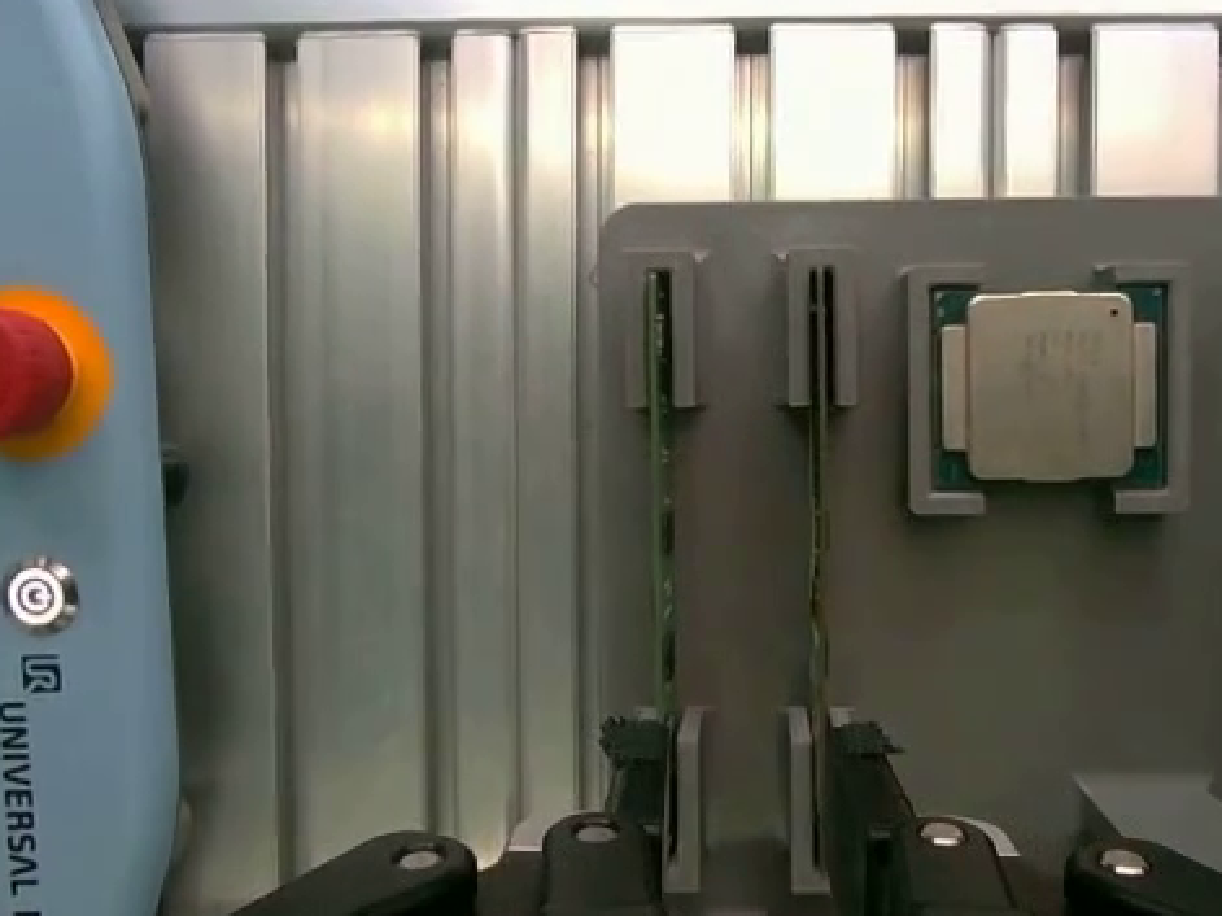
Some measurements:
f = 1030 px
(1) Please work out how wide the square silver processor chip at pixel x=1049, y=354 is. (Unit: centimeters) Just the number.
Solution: 4
